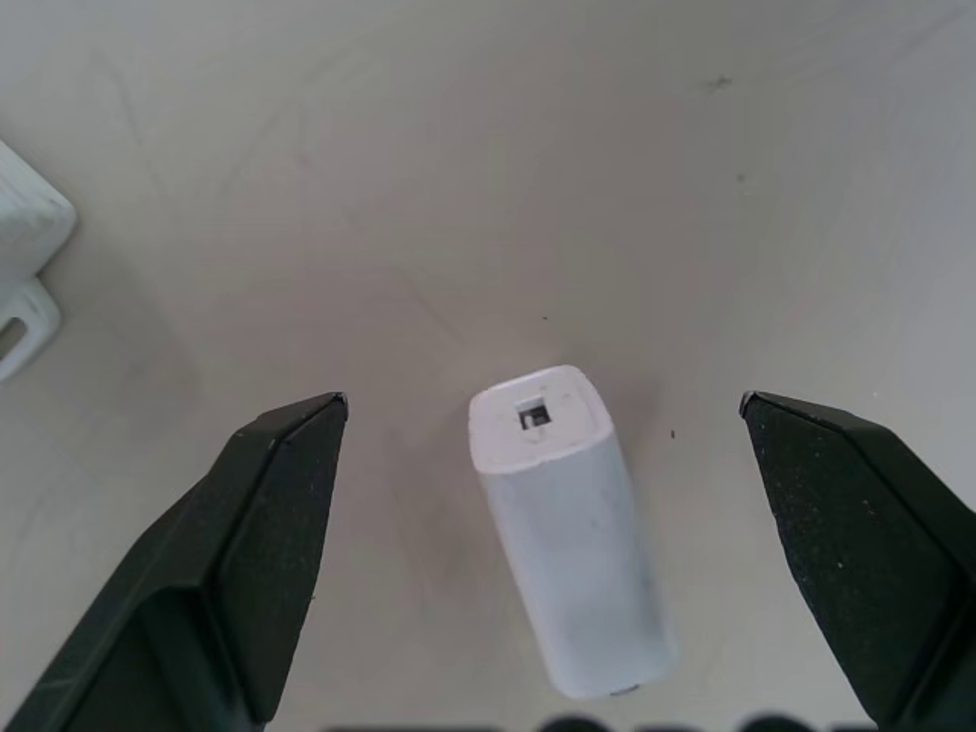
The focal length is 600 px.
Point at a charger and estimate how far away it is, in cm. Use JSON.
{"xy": [566, 528], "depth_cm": 9.6}
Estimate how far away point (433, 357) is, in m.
0.125
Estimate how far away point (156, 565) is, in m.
0.060
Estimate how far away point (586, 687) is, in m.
0.104
